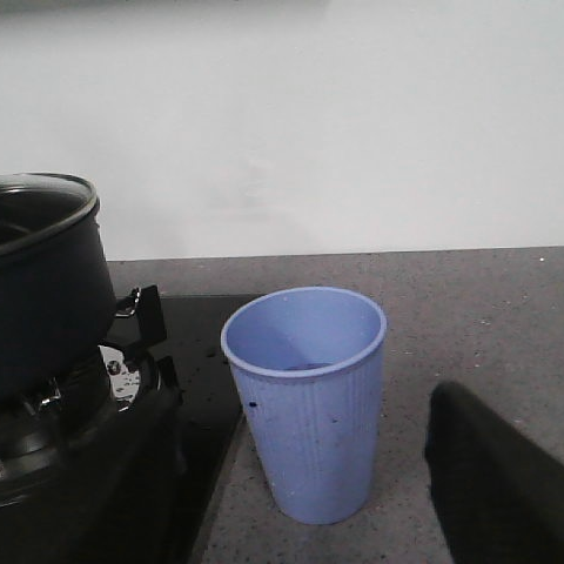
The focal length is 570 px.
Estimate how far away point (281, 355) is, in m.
0.329
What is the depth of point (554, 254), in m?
0.563
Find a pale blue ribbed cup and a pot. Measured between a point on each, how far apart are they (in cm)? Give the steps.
Pale blue ribbed cup: at (302, 347), depth ≈ 33.3 cm
Pot: at (24, 302), depth ≈ 30.0 cm
Offset across the image ≈ 14.6 cm
Depth offset = 33.3 − 30.0 = 3.3 cm
Distance = √(offset across the image² + depth offset²) = √(14.6² + 3.3²) = 15.0 cm
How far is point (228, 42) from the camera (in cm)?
55.9
